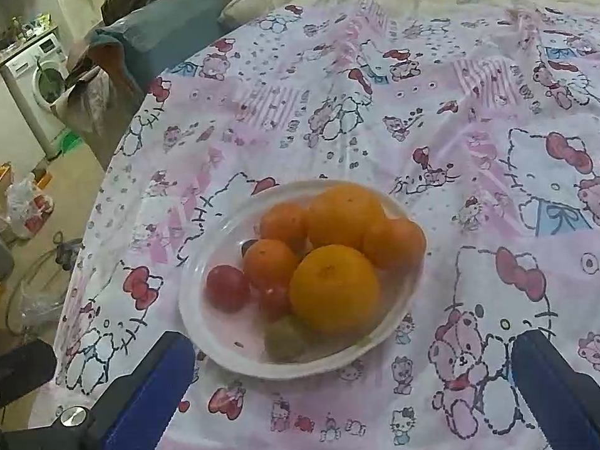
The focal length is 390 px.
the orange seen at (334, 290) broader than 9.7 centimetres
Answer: no
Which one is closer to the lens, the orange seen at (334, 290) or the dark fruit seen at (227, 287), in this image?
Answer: the orange
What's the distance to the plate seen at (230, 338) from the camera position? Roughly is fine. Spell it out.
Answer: twenty-seven centimetres
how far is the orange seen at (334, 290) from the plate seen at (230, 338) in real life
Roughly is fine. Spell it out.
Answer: ten centimetres
